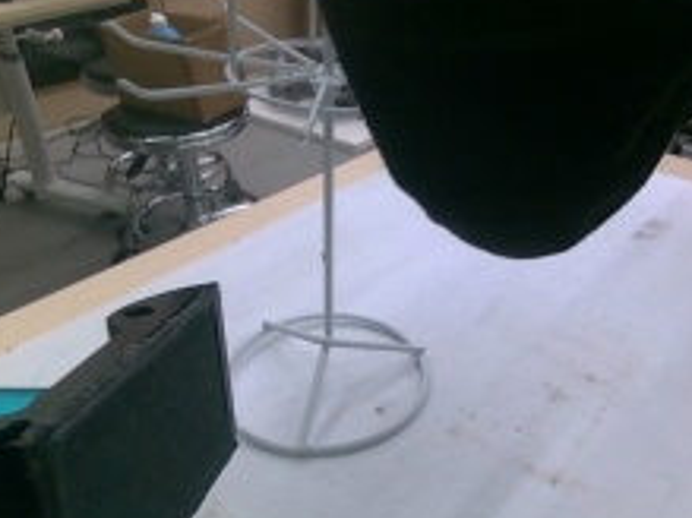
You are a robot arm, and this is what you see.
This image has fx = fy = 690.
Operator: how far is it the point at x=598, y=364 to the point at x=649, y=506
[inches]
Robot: 5 inches.
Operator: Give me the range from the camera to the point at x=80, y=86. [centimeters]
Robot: 277 centimeters.
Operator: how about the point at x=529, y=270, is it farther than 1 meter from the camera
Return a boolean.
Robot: False
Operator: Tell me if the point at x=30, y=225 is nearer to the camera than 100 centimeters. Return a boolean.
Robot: False
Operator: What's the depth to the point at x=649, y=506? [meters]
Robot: 0.35 meters.
